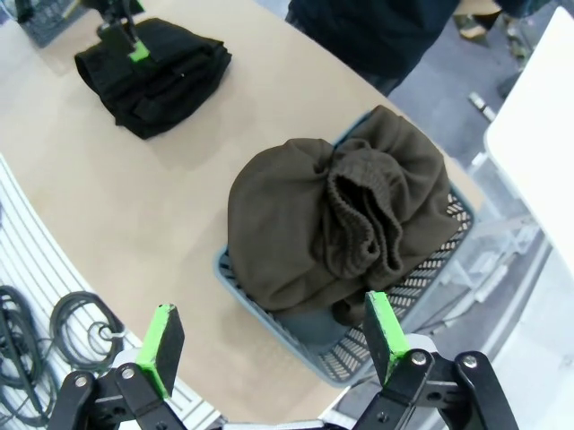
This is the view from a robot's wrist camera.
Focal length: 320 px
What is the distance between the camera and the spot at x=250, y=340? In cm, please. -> 46.6 cm
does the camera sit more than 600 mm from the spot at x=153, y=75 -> no
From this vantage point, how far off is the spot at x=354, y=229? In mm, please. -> 359 mm
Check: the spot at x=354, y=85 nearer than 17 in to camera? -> no
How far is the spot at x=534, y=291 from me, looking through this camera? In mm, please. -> 1440 mm
